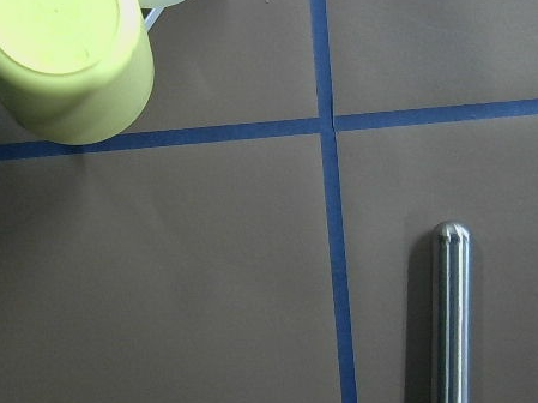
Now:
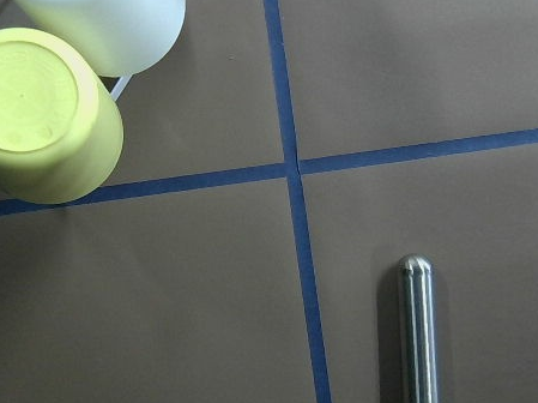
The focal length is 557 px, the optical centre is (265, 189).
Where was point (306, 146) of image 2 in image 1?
[342, 101]
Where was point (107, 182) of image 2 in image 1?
[131, 127]
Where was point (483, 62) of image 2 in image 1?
[536, 20]
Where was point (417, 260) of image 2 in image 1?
[455, 228]
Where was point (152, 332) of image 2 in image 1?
[170, 291]
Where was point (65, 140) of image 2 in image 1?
[101, 65]
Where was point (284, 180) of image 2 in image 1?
[317, 136]
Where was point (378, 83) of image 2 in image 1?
[423, 36]
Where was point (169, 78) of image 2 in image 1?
[199, 20]
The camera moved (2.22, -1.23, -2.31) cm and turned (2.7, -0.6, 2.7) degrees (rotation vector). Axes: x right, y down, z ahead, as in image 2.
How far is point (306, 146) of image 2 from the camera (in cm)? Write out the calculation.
In image 1: (342, 101)
Lens distortion: small
With the camera's turn undone = (342, 101) rotated by (-2.7, 0.6, -2.7) degrees = (344, 124)
Disparity in x = 344 - 306 = 38 px
Pixels from centre = 344 - 265 = 79 px
Depth = (focal length × move right - pixels from centre × move ahead) / disparity = (557 × 2.22 - 79 × (-2.31)) / 38 = (1236.54 - (-182.49)) / 38 = 1419.03 / 38 = 37.3 cm
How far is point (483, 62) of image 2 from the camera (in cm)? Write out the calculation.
In image 1: (536, 20)
Lens distortion: small
With the camera's turn undone = (536, 20) rotated by (-2.7, 0.6, -2.7) degrees = (532, 35)
Disparity in x = 532 - 483 = 49 px
Pixels from centre = 532 - 265 = 267 px
Depth = (focal length × move right - pixels from centre × move ahead) / disparity = (557 × 2.22 - 267 × (-2.31)) / 49 = (1236.54 - (-616.77)) / 49 = 1853.31 / 49 = 37.8 cm
